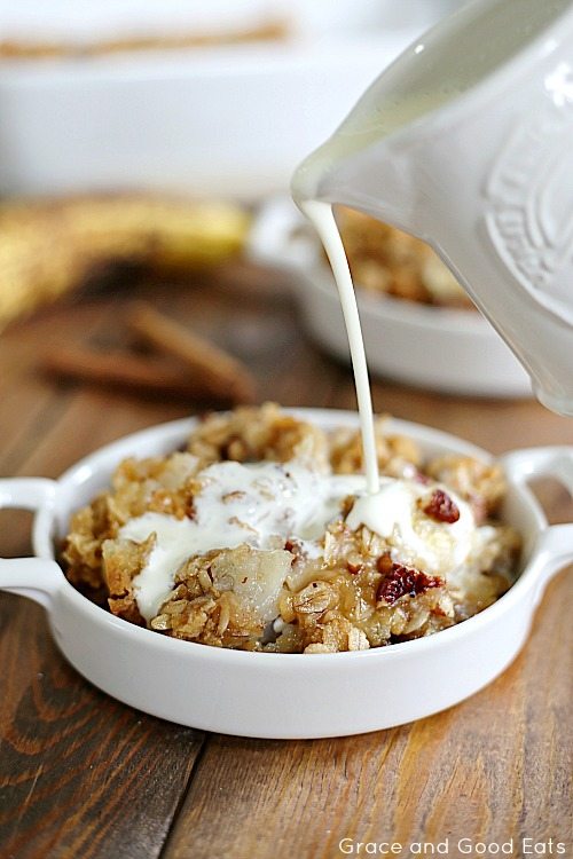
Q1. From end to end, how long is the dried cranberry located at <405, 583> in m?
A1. It's about 0.015 meters long.

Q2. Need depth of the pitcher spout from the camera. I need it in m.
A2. 0.364 meters from the camera.

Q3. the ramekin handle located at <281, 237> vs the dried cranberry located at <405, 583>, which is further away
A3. Farther: the ramekin handle

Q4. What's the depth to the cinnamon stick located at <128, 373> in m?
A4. I'd say 0.562 meters.

